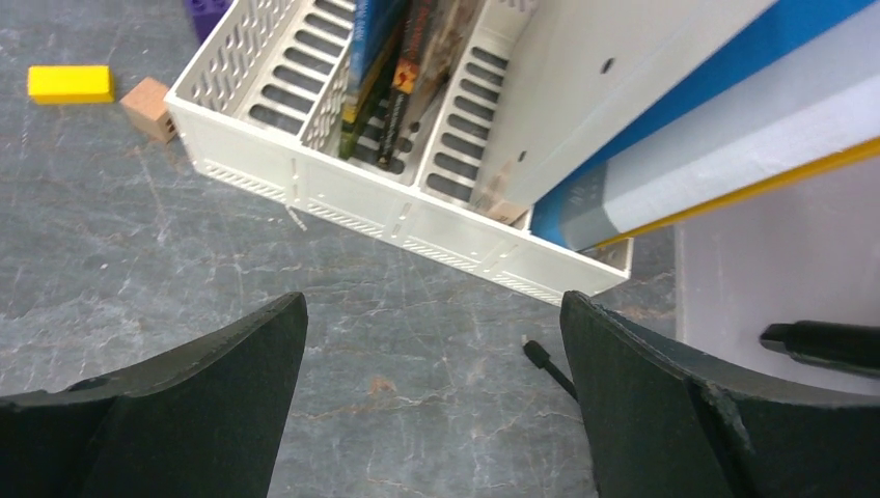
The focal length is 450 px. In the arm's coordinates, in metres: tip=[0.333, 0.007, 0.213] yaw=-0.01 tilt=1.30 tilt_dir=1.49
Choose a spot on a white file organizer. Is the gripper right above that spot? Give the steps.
White file organizer: pixel (260, 156)
Where the gripper would land: (363, 377)
Error right in the picture ≈ -0.085 m
Error up in the picture ≈ 0.133 m
Picture right, in the arm's axes = (cos(yaw), sin(yaw)) = (cos(-0.01), sin(-0.01)) = (1.000, -0.010)
Picture up, in the arm's axes = (-sin(yaw), cos(yaw)) = (0.010, 1.000)
Move = error right · picture right + error up · picture up = -0.085 · (1.000, -0.010) + 0.133 · (0.010, 1.000) = (-0.084, 0.134) m
New position = tip + move = (0.333, 0.007) + (-0.084, 0.134) = (0.249, 0.141) m
Distance to move = √((-0.084)² + 0.134²) = 0.158 m
Lined up (within 0.02 m)? 0.158 ≥ 0.02, so no
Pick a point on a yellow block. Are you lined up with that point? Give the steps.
Yellow block: pixel (59, 83)
Where the gripper would land: (363, 377)
Error right in the picture ≈ -0.243 m
Error up in the picture ≈ 0.202 m
Picture right, in the arm's axes = (cos(yaw), sin(yaw)) = (cos(-0.01), sin(-0.01)) = (1.000, -0.010)
Picture up, in the arm's axes = (-sin(yaw), cos(yaw)) = (0.010, 1.000)
Move = error right · picture right + error up · picture up = -0.243 · (1.000, -0.010) + 0.202 · (0.010, 1.000) = (-0.241, 0.204) m
New position = tip + move = (0.333, 0.007) + (-0.241, 0.204) = (0.092, 0.211) m
Distance to move = √((-0.241)² + 0.204²) = 0.316 m
Lined up (within 0.02 m)? 0.316 ≥ 0.02, so no
